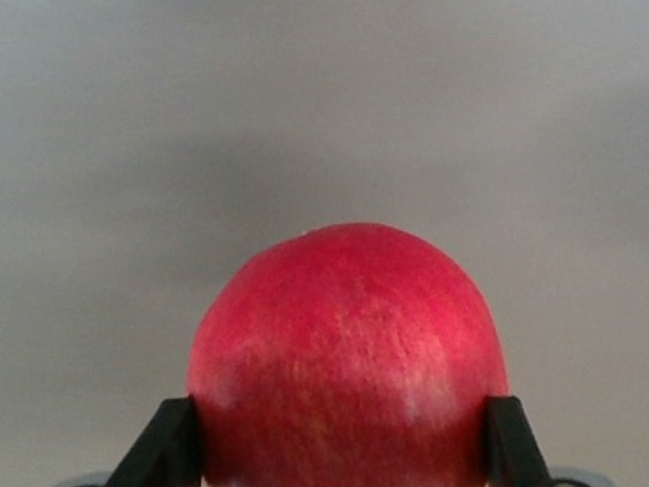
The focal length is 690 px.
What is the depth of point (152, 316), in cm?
37.2
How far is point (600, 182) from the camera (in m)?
0.324
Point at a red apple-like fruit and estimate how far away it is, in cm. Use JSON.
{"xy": [344, 371], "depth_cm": 13.6}
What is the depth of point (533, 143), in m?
0.320
